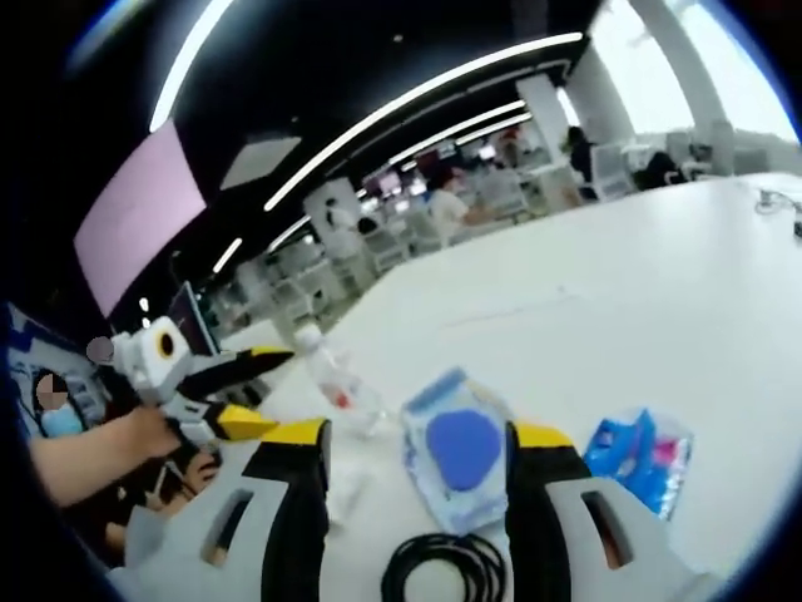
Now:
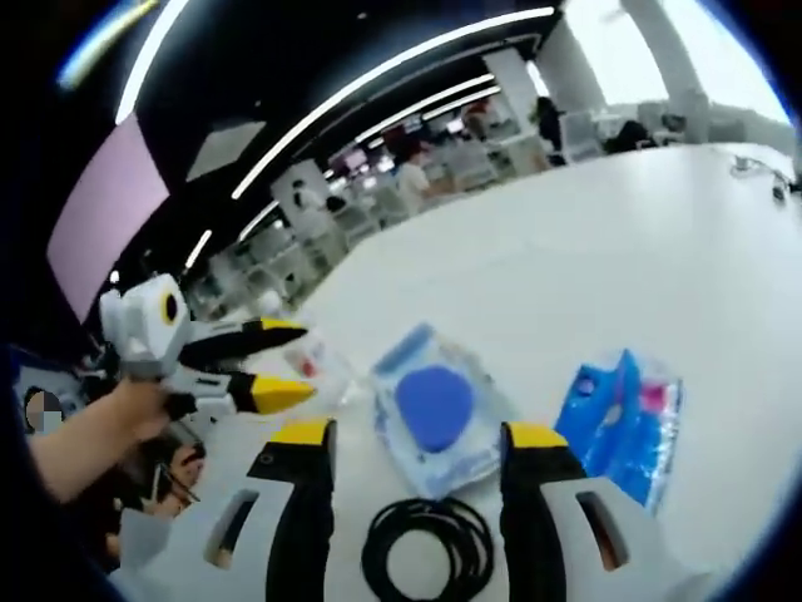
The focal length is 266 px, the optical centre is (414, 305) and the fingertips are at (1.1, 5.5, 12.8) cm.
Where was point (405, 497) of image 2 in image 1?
[430, 531]
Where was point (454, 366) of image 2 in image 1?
[484, 411]
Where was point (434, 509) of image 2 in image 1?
[455, 543]
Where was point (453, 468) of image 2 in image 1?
[477, 507]
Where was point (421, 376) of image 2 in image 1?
[452, 418]
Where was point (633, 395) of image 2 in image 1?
[647, 450]
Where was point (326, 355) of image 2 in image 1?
[361, 390]
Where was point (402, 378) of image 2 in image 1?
[434, 418]
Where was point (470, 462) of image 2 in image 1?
[493, 502]
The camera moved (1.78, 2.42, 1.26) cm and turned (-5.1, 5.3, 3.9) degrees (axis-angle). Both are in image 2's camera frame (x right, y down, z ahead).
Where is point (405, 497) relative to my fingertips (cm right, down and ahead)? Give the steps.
In image 1: (430, 531)
Lens distortion: too large to triangulate
Depth ≈ 19.3 cm
Right of the camera ≈ -0.8 cm
Down from the camera ≈ 17.1 cm
From the fingertips = (right, down, depth) - fingertips = (-0.8, 17.1, 19.3) - (1.1, 5.5, 12.8) = (-1.9, 11.6, 6.5) cm
Would closing now pinch that exact spot? no
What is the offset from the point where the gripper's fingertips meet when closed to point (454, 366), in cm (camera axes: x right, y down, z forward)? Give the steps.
In image 1: (484, 411)
Lens distortion: too large to triangulate
Depth ≈ 28.2 cm
Right of the camera ≈ 4.4 cm
Down from the camera ≈ 6.6 cm
From the fingertips = (right, down, depth) - fingertips = (4.4, 6.6, 28.2) - (1.1, 5.5, 12.8) = (3.3, 1.1, 15.4) cm
Would closing now pinch that exact spot? no
